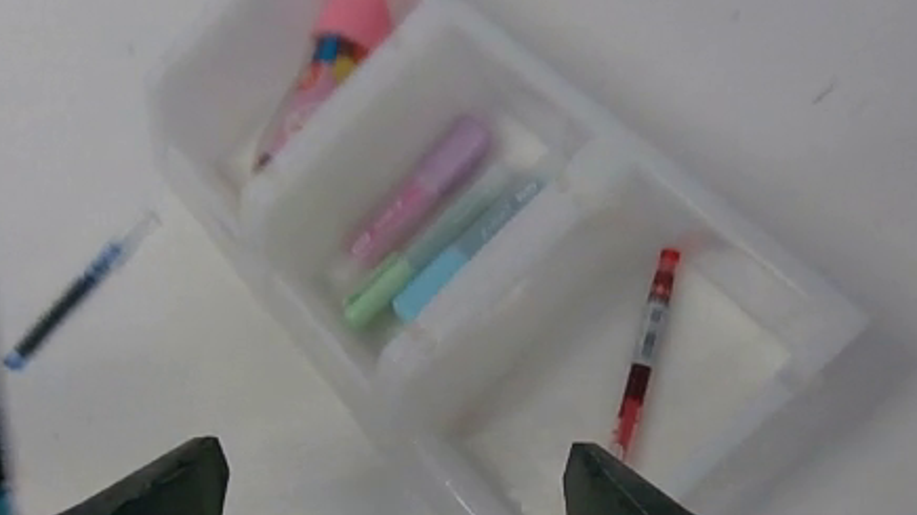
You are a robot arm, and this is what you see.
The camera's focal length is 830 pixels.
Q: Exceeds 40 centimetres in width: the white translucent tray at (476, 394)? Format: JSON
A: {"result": false}
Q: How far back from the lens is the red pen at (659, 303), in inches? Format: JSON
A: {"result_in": 15.3}
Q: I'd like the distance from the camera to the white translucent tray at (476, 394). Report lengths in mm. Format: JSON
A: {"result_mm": 405}
